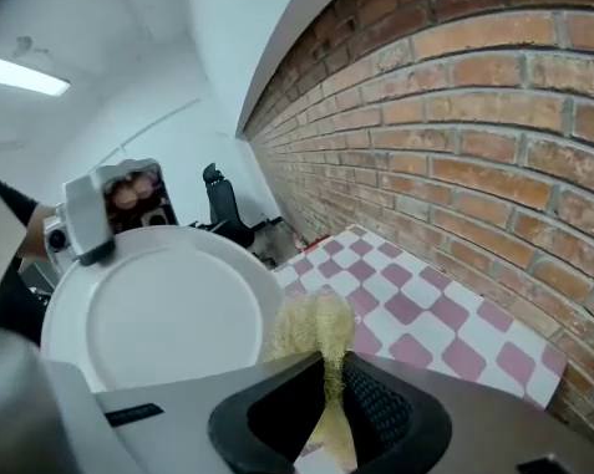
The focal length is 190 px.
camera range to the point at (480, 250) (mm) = 273
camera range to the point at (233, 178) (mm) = 2734
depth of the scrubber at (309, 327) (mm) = 109
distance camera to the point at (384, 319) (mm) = 375
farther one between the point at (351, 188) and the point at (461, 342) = point at (351, 188)
